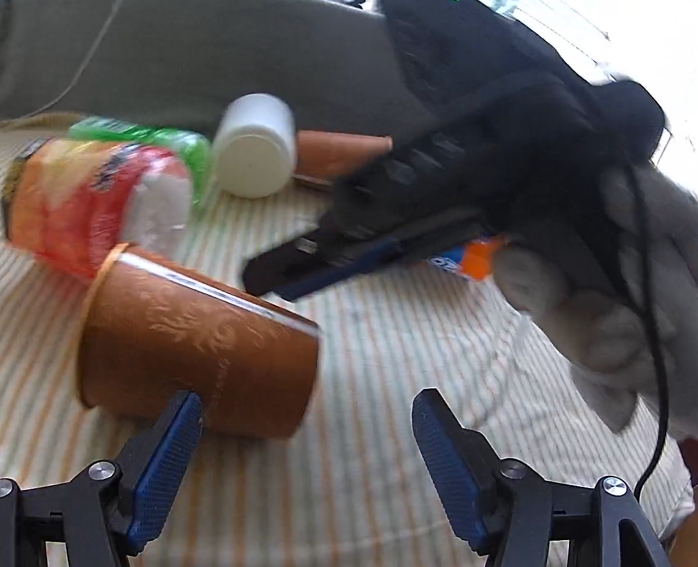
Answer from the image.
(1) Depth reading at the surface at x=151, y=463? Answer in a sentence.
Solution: The distance between the camera and the surface at x=151, y=463 comes out to 2.7 inches.
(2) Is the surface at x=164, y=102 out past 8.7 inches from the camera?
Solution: yes
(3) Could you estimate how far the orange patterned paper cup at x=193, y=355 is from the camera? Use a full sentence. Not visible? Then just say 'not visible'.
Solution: The orange patterned paper cup at x=193, y=355 lies at roughly 4.5 inches from the camera.
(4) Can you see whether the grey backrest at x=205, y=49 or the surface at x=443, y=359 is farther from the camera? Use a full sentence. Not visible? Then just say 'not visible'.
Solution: Of the grey backrest at x=205, y=49 and the surface at x=443, y=359, the more remote from the camera is the grey backrest at x=205, y=49.
